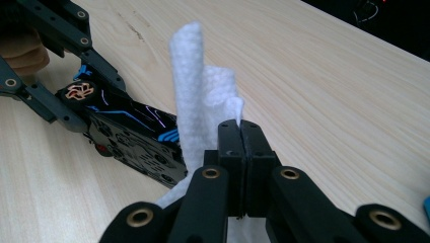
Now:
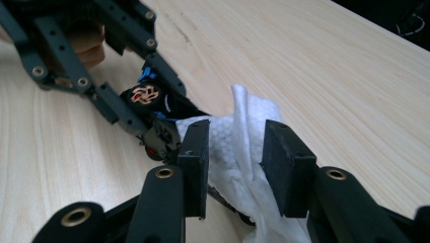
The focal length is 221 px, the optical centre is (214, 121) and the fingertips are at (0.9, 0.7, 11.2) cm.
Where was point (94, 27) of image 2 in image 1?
[29, 30]
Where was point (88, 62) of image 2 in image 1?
[31, 65]
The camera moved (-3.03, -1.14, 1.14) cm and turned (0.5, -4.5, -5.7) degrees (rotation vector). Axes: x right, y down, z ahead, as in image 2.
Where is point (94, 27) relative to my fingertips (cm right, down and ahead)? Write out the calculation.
In image 1: (29, 30)
Lens distortion: small
Corrected for the turn = (29, 30) rotated by (-0.5, 4.5, 5.7) degrees = (66, 21)
Parallax in x = 66 − 94 = -28 px
Pixels from centre = 66 − 214 = -148 px
Depth = (focal length × move right − pixels from centre × move ahead) / parallax = (221 × (-3.03) − (-148) × 1.14) / (-28) = (-669.63 − (-168.72)) / (-28) = -500.91 / (-28) = 17.9 cm
Right of the camera = (x − centre x) × depth / focal length = (94 − 214) × 17.9 / 221 = -9.7 cm
Down from the camera = (y − centre y) × depth / focal length = (27 − 121) × 17.9 / 221 = -7.6 cm
Offset = (right, down, depth) − fingertips = (-9.7, -7.6, 17.9) − (0.9, 0.7, 11.2) = (-10.6, -8.3, 6.7) cm
Between the fingers? no
